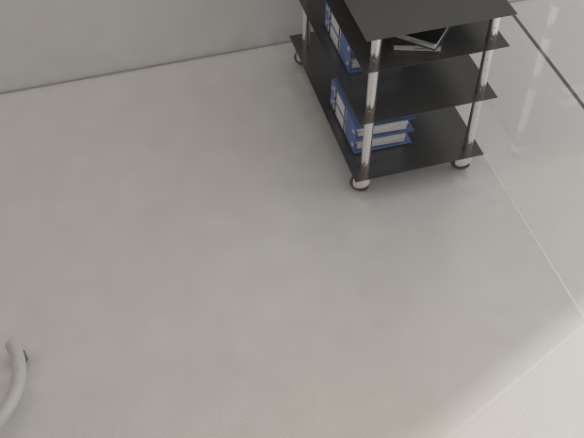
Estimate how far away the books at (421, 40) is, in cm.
306.0
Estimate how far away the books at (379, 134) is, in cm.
358.0
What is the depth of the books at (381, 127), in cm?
352.7
